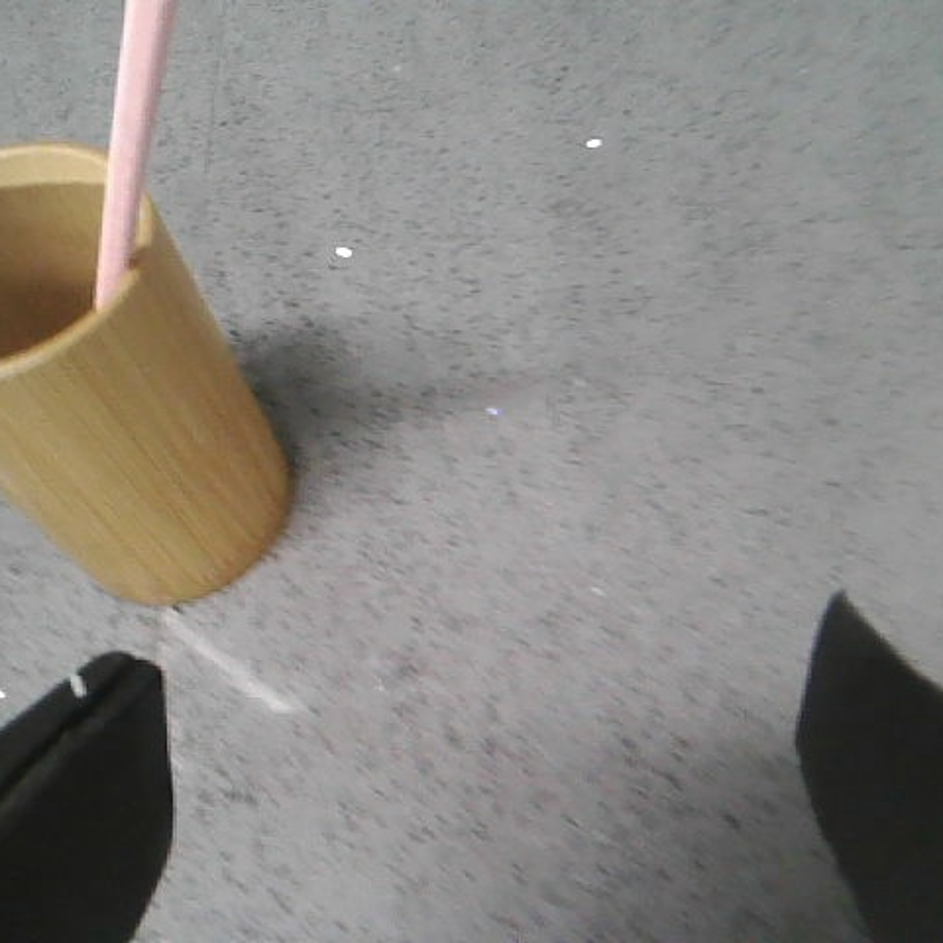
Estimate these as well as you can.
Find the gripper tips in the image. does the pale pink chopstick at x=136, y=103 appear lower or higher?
higher

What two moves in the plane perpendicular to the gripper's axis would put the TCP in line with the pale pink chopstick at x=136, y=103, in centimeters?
6.7 centimeters to the left and 6.7 centimeters up

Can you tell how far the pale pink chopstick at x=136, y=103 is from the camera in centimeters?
19.2 centimeters

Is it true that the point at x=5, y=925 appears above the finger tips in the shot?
no

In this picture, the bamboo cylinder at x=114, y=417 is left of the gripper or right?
left

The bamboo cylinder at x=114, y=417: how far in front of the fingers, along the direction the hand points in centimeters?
14.1 centimeters

